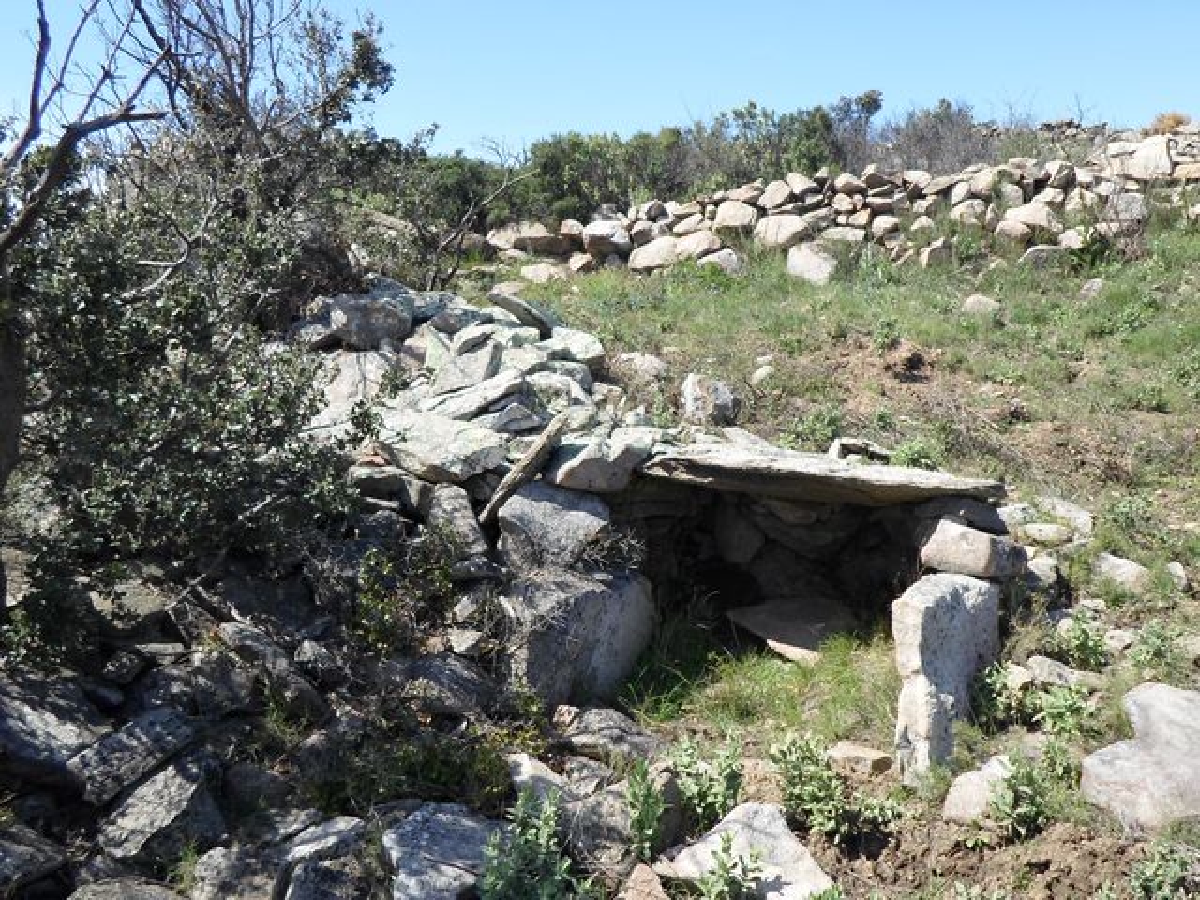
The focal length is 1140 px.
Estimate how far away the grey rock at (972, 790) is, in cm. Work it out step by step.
Edge pixels: (997, 755), (959, 824)
Physical size ≈ 32.8 cm
Apparent size = √((997 - 959)² + (824 - 755)²) = 79 px
Distance from the camera = focal length · physical size / apparent size = 1140 · 32.8 / 79 = 473.3 cm
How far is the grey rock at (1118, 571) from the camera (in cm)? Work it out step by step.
Edge pixels: (1094, 560), (1148, 585)
Physical size ≈ 31.3 cm
Apparent size = √((1148 - 1094)² + (585 - 560)²) = 60 px
Distance from the camera = focal length · physical size / apparent size = 1140 · 31.3 / 60 = 594.7 cm
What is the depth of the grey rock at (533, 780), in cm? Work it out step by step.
Edge pixels: (508, 754), (568, 799)
Physical size ≈ 32.7 cm
Apparent size = √((568 - 508)² + (799 - 754)²) = 75 px
Distance from the camera = focal length · physical size / apparent size = 1140 · 32.7 / 75 = 497.0 cm
